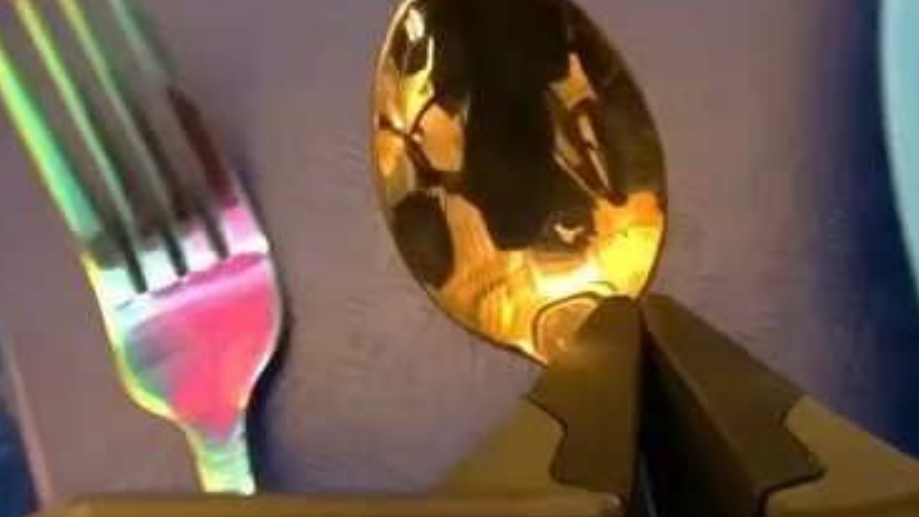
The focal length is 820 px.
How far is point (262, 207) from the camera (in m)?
0.124
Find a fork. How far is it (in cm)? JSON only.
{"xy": [141, 184], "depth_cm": 11.8}
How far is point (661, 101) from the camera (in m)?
0.128
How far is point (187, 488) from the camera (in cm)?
11.4
